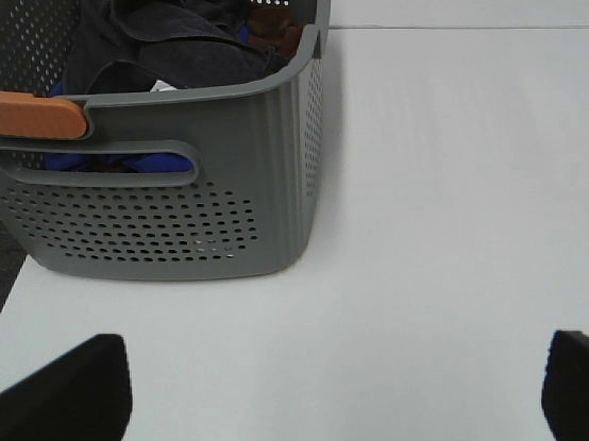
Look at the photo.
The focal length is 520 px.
Q: To get my fingers lined up with the grey perforated basket at [161, 223], which way and how far do I move sideways? I need it in inches.
A: 4.7 to the left
Q: distance gripper fingertips→the towel at [175, 36]? I need it in inches. Digits only.
A: 17.4
Q: how far do the fingers have to go forward to get to the grey perforated basket at [161, 223]
I need it in inches. Digits only.
A: 9.7
